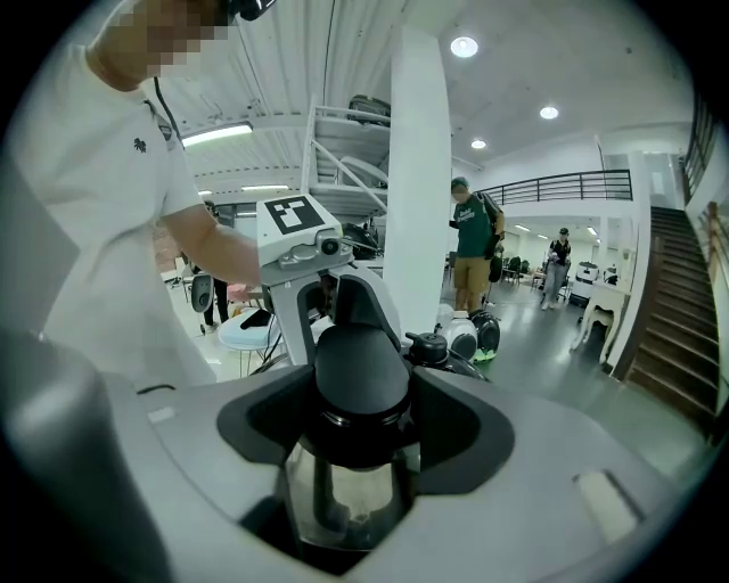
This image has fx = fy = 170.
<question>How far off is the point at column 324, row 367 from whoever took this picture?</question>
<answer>Approximately 10 centimetres.</answer>
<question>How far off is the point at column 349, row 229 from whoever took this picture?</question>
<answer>Approximately 101 centimetres.</answer>
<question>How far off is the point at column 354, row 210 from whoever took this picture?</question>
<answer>Approximately 150 centimetres.</answer>
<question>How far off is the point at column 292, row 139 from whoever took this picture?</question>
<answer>Approximately 228 centimetres.</answer>
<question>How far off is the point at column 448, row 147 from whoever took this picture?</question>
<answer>Approximately 68 centimetres.</answer>
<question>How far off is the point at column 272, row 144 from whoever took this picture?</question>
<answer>Approximately 233 centimetres.</answer>
